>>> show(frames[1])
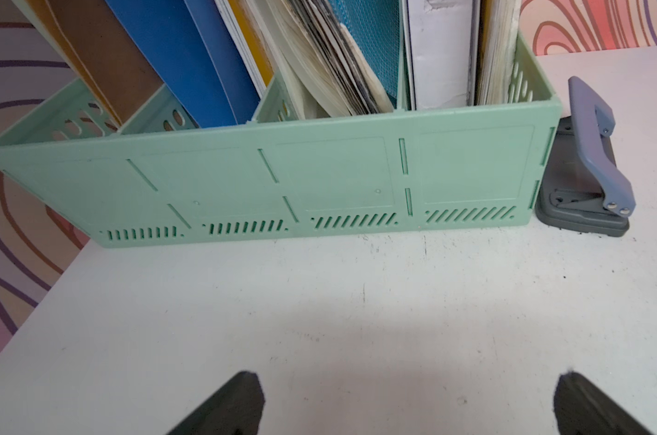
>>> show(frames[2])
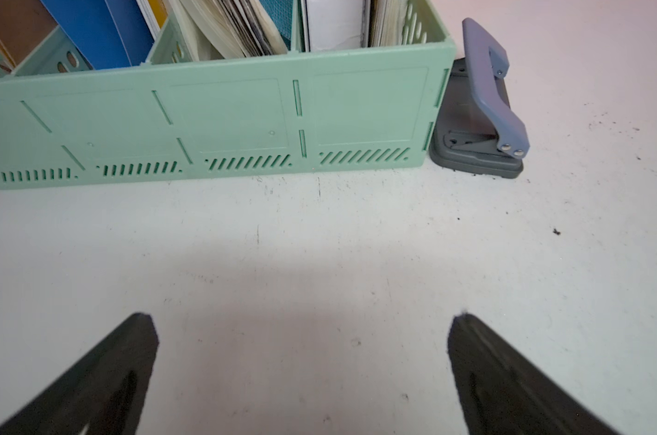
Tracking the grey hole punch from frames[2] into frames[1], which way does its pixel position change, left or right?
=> right
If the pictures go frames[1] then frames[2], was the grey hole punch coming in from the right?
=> yes
